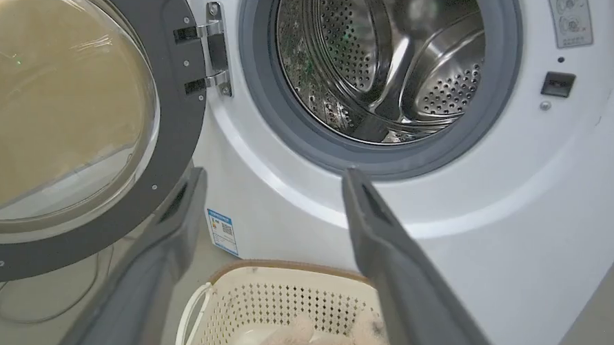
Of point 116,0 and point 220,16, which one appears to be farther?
point 220,16

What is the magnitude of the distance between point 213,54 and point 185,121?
11.0 cm

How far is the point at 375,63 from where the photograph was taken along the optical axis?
788 mm

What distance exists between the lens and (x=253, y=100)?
520 millimetres

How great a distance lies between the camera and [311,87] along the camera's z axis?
2.619 ft

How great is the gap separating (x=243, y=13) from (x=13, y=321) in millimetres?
767

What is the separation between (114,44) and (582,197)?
522 mm

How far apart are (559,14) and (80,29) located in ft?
1.534

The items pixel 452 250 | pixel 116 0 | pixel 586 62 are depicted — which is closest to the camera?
pixel 586 62

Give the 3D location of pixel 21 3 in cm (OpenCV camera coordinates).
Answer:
(-28.3, -16.9, 29.0)

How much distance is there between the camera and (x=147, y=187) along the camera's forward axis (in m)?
0.478

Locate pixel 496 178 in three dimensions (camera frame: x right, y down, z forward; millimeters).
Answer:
(212, 6, 401)

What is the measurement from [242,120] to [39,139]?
290 millimetres

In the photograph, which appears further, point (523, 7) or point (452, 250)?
point (452, 250)

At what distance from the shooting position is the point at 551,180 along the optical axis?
1.185ft

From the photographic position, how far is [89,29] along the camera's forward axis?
34.1 cm

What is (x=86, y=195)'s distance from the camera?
1.268ft

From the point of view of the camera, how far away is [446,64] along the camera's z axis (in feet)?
2.379

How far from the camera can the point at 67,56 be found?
334mm

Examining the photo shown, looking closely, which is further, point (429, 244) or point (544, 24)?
point (429, 244)

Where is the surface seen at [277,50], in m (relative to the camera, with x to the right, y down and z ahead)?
(-0.046, -0.192, 0.521)

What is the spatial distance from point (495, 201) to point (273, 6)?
0.377 meters

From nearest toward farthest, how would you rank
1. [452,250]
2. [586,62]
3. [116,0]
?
[586,62] → [116,0] → [452,250]
